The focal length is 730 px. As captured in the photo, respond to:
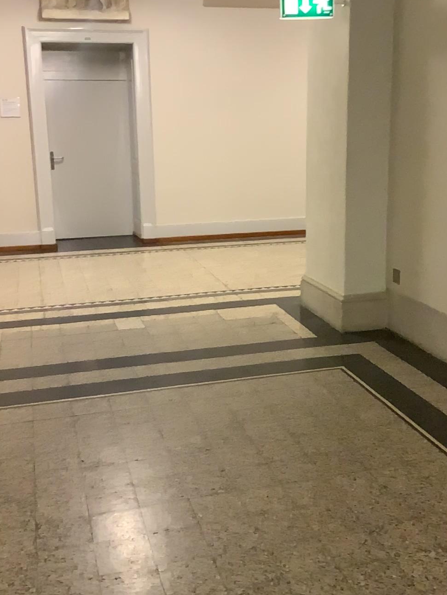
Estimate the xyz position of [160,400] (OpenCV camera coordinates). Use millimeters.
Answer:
(-343, 562, 4043)

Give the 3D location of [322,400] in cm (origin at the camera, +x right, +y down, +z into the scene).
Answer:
(54, 56, 401)

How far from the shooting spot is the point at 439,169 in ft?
14.6

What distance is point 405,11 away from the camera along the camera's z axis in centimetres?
468

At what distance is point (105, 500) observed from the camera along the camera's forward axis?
3.03 meters

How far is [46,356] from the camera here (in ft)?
15.5

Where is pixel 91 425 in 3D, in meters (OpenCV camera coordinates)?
(-0.66, 0.64, 3.74)

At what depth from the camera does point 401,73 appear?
4.77 meters

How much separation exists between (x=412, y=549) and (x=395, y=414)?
120 centimetres

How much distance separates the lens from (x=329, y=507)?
295 cm

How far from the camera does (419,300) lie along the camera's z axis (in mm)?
4855

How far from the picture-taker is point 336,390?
13.6 ft

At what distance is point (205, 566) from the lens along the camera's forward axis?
8.53 feet
